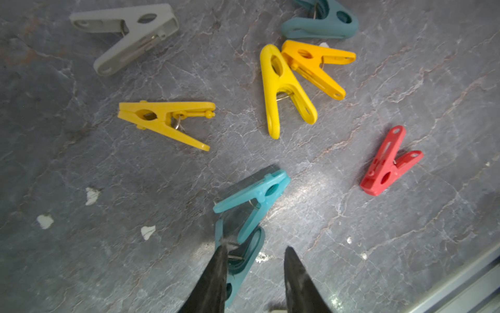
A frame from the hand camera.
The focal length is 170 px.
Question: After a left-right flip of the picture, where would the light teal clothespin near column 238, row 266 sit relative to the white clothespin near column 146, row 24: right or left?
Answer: left

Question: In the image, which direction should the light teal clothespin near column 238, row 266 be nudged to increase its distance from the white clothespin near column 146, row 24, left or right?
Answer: right

